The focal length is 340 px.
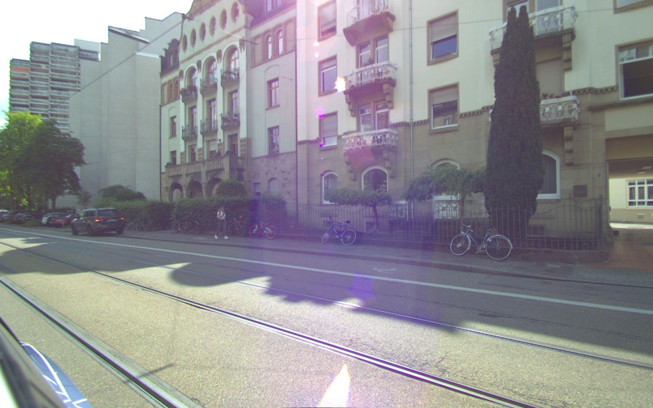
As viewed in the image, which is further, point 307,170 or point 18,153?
point 18,153

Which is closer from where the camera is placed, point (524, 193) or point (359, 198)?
point (524, 193)

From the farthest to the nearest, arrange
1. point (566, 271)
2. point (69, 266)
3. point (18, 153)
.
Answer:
point (18, 153)
point (69, 266)
point (566, 271)

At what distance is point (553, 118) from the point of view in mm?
12982

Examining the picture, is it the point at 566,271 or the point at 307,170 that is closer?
the point at 566,271

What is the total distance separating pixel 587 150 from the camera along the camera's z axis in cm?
1306

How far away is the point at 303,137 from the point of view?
74.1 feet

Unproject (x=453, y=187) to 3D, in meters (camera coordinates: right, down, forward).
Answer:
(4.38, -0.49, 11.29)

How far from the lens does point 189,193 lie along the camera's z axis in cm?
2901

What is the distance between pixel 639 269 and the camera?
7.89 meters

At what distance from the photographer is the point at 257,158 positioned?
25813 mm

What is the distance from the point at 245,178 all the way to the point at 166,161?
45.6 ft

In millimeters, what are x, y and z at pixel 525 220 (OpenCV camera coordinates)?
(6050, 521, 10076)

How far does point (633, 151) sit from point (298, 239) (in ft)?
44.2

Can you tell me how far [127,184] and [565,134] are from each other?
48628mm

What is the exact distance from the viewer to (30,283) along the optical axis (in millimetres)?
7085

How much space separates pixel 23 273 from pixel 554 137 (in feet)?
58.8

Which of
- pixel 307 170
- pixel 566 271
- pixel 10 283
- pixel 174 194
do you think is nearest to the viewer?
pixel 10 283

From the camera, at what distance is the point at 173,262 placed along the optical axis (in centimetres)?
989

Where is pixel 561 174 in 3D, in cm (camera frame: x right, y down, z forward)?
(963, -109, 1361)

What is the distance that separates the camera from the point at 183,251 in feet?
42.0

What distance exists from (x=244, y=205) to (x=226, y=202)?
4.59 ft

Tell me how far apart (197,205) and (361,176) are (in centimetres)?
981
